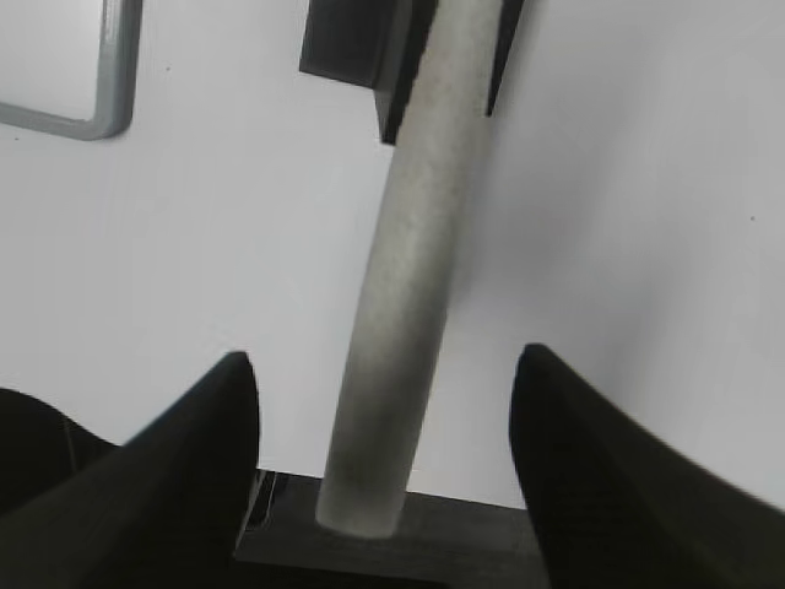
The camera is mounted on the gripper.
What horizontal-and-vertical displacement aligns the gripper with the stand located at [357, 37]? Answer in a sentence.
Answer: The move is 9 mm left and 60 mm up.
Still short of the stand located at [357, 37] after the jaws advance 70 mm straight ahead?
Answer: yes
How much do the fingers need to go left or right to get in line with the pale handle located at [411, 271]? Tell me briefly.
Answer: 4 mm right, roughly.
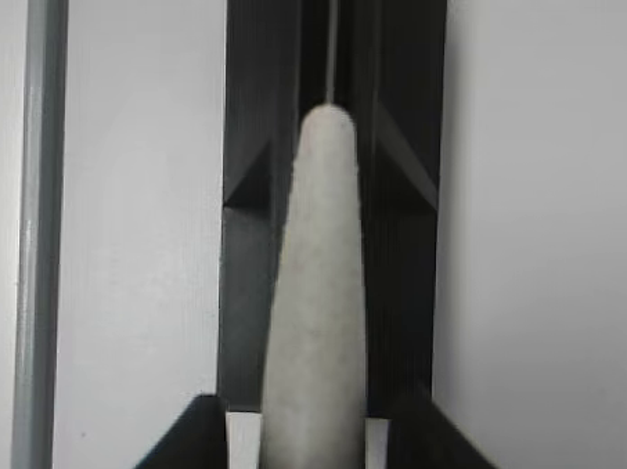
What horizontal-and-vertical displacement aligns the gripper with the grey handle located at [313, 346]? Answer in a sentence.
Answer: The move is 1 mm right and 23 mm up.
